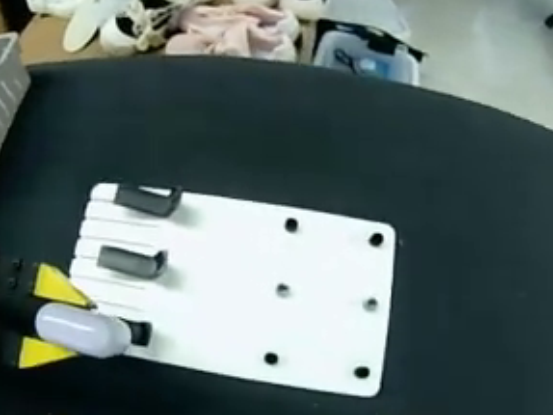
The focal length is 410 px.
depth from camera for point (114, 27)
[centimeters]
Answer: Approx. 73.0 cm.
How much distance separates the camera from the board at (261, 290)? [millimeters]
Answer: Approx. 350 mm.
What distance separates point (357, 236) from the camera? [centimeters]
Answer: Approx. 37.5 cm.
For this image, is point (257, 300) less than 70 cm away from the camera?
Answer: Yes.
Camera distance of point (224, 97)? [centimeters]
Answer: Approx. 44.2 cm.
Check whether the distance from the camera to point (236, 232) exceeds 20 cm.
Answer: Yes.
